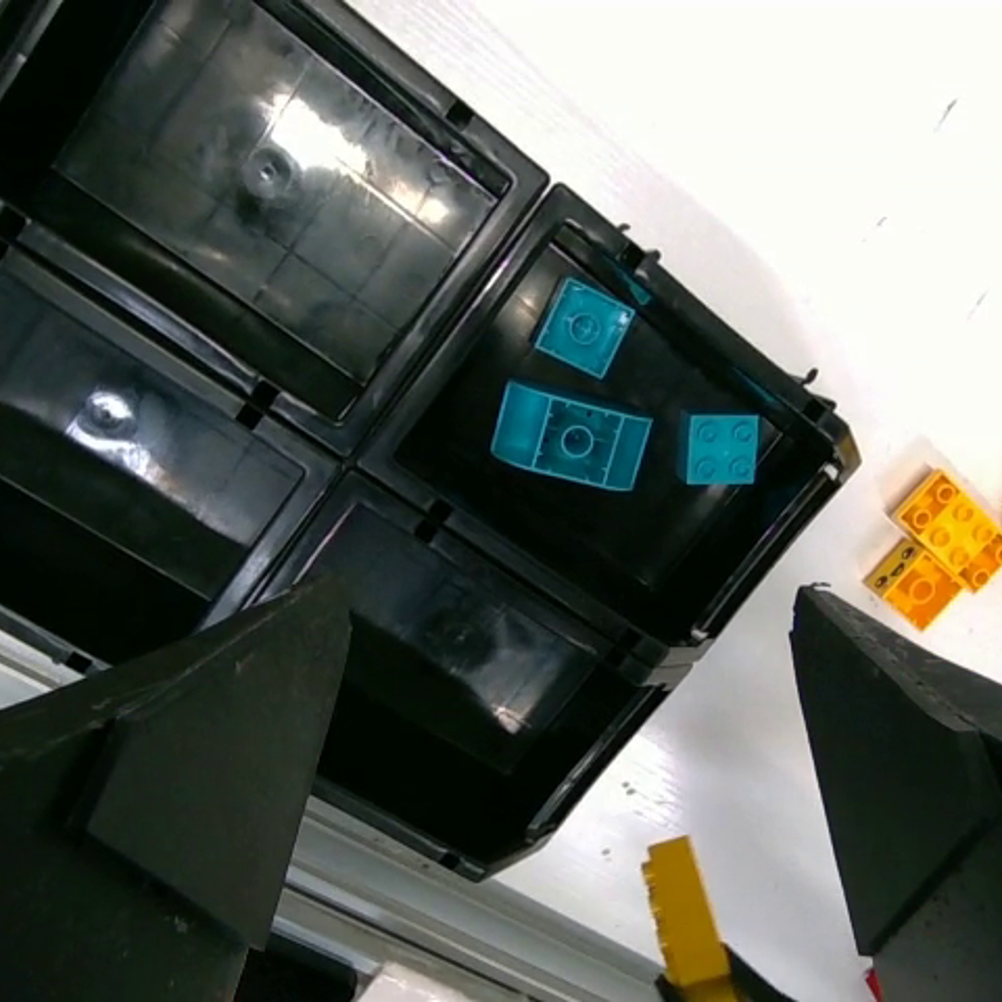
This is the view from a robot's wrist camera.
Q1. To move the view from the yellow brick at column 944, row 520 over to the blue brick at column 717, row 443, should the camera pan left or right?
A1. left

Q2. From the camera's view, is the claim 'the blue brick at column 717, row 443 is not left of the yellow brick at column 944, row 520' mistaken?
A2. yes

